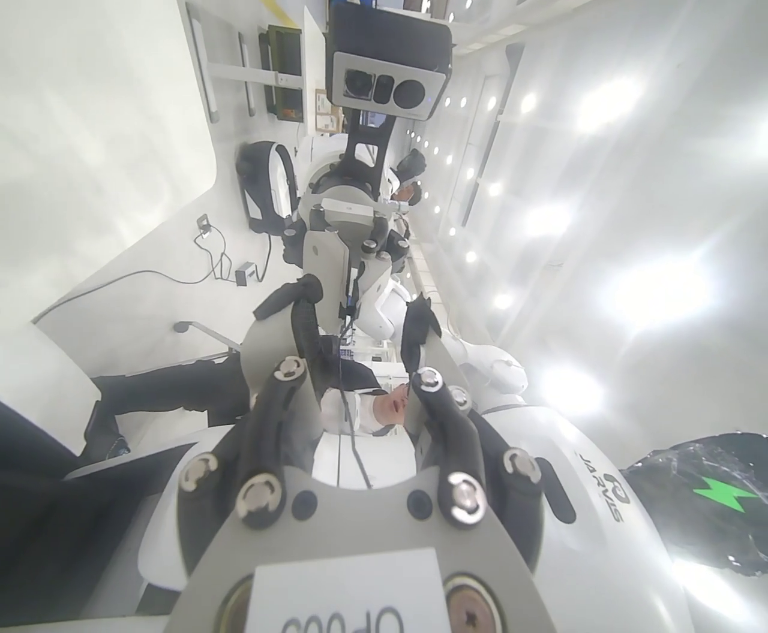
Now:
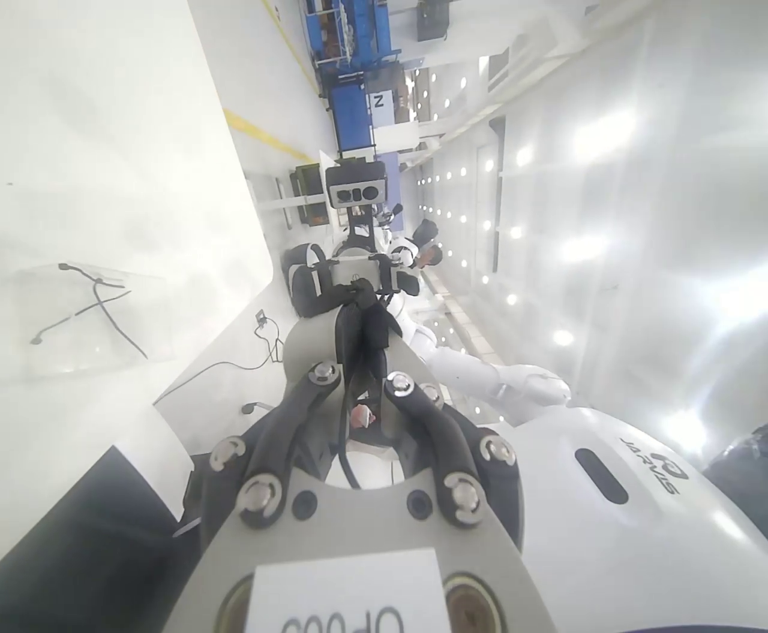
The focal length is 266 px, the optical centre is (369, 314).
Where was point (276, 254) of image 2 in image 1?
[229, 148]
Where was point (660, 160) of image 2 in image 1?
[646, 149]
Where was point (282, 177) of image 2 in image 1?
[248, 34]
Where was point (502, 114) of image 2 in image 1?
[522, 41]
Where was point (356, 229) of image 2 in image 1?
[358, 149]
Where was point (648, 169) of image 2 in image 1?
[632, 155]
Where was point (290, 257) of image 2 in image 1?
[248, 155]
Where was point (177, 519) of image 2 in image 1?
[75, 453]
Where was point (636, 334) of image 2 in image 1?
[562, 310]
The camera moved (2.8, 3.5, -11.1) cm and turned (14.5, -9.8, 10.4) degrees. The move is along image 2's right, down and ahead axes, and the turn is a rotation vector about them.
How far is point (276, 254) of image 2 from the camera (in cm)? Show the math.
Match in image 1: (229, 148)
Lens distortion: small
Without the rotation = (229, 148) rotated by (-14.5, 9.8, -10.4) degrees = (276, 257)
Disparity in y = 257 − 254 = 3 px, too small to triangulate
Depth ≈ 232.9 cm
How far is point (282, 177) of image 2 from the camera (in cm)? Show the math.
Match in image 1: (248, 34)
Lens distortion: small
Without the rotation = (248, 34) rotated by (-14.5, 9.8, -10.4) degrees = (284, 175)
Disparity in x = 284 − 282 = 2 px, too small to triangulate
Depth ≈ 266.5 cm
